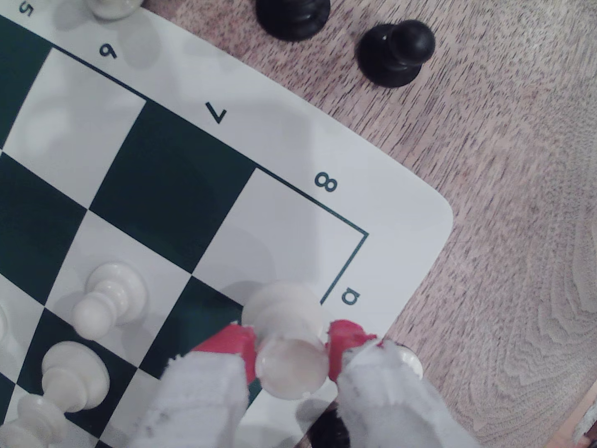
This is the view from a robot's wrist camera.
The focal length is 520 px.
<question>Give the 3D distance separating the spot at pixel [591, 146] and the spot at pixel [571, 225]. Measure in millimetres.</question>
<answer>roughly 28 millimetres</answer>
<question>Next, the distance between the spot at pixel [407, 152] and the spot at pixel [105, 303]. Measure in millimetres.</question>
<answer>roughly 92 millimetres</answer>
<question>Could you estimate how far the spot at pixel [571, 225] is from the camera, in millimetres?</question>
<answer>roughly 148 millimetres</answer>
